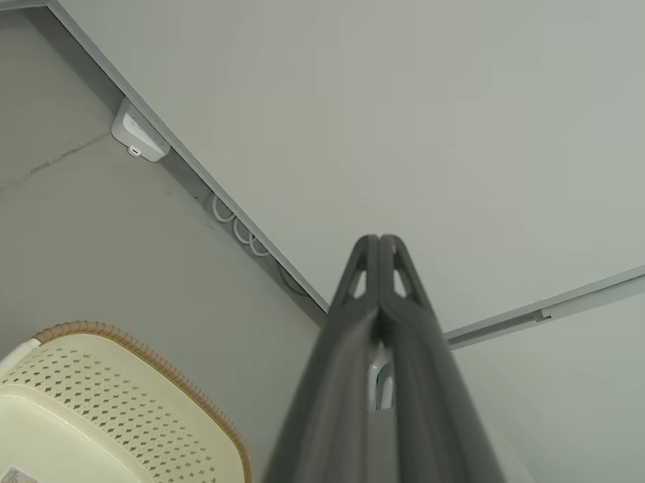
real distance the spot at (418, 32) to the spot at (199, 143): 41 cm.
real distance the spot at (282, 318) to the spot at (158, 452): 40 cm.
real distance the spot at (199, 326) to the spot at (51, 182): 30 cm.
camera-to-spot at (51, 182) distance: 59 cm.
the spot at (282, 318) camera range: 89 cm.
the spot at (199, 143) camera range: 71 cm.
distance camera to the spot at (418, 32): 53 cm.
